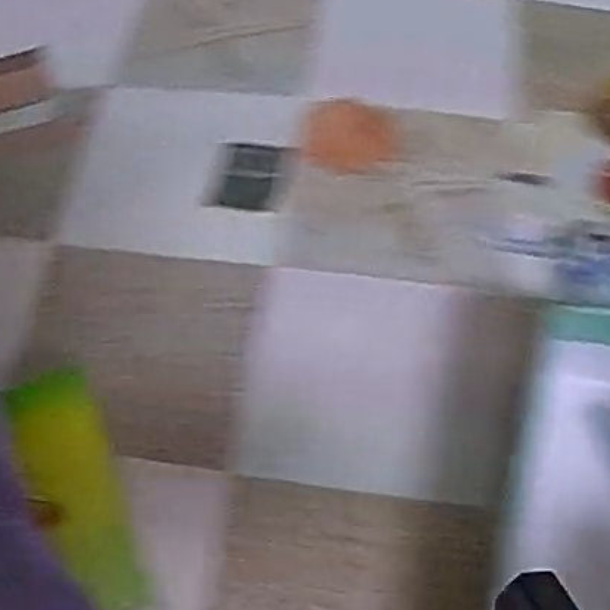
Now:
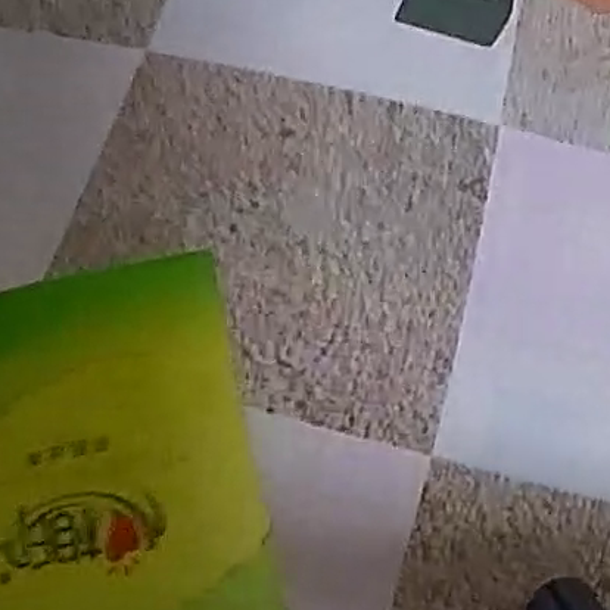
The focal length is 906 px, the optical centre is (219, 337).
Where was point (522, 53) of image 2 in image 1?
[290, 213]
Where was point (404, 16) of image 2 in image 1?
[212, 201]
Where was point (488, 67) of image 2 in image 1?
[266, 227]
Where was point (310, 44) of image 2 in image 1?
[152, 228]
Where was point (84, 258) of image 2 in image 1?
[17, 380]
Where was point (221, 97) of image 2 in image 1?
[98, 270]
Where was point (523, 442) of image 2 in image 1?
[284, 459]
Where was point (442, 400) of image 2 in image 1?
[234, 439]
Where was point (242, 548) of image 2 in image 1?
[106, 522]
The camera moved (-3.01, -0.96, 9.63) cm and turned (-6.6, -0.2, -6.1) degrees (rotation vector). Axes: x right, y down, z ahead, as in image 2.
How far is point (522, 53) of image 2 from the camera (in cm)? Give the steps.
Match in image 1: (290, 213)
Lens distortion: too large to triangulate
Estimated depth ≈ 15.6 cm
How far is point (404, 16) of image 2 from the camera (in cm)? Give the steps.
Match in image 1: (212, 201)
Lens distortion: too large to triangulate
Estimated depth ≈ 16.1 cm
